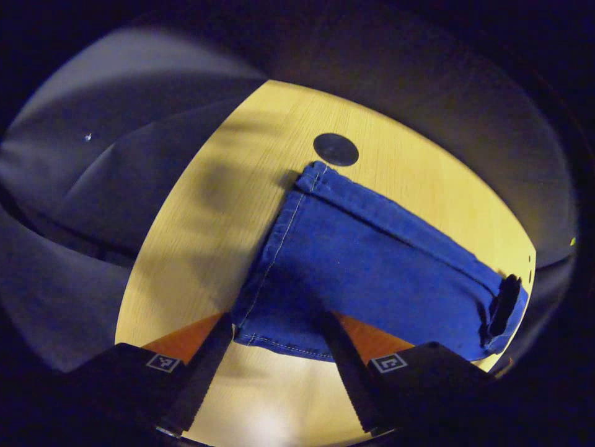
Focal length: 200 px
Pixel [287, 351] appears at a camera distance of 0.14 m.
The distance between the camera and the cuffs located at [280, 310] comes out to 0.15 m.
The camera sees pixel [280, 313] at a depth of 0.15 m.
